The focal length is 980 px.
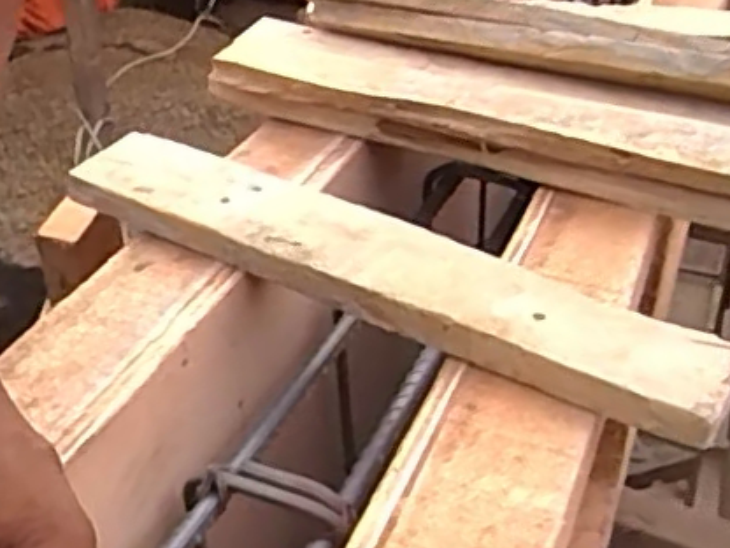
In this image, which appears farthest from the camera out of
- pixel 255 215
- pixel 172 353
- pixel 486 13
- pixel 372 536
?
pixel 486 13

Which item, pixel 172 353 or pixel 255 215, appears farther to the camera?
pixel 255 215

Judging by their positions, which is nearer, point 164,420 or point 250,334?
point 164,420

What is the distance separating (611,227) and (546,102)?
8.2cm

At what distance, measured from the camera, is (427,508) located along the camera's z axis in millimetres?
366

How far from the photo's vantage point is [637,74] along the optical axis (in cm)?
58.3

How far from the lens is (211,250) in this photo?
481mm

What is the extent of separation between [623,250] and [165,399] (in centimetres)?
23.7

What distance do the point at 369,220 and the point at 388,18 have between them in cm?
22.5

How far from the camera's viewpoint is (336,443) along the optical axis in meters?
0.629

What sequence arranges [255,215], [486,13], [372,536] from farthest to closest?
[486,13]
[255,215]
[372,536]

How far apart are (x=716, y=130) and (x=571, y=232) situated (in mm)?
102

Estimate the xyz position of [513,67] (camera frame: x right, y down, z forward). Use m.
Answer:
(0.094, -0.132, 0.614)

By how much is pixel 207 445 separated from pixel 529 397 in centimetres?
16.2

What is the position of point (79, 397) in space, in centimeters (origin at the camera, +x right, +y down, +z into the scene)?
(-11.7, 4.9, 40.5)

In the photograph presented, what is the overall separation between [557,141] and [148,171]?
0.219 meters

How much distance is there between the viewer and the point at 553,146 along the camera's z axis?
20.76 inches

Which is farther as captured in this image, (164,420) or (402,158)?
(402,158)

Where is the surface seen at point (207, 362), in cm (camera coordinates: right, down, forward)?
(-7.3, 4.0, 46.1)

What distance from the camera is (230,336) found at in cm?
47.6

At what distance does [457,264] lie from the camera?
17.94 inches

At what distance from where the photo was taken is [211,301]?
0.460 meters

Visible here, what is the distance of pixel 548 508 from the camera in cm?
36.5
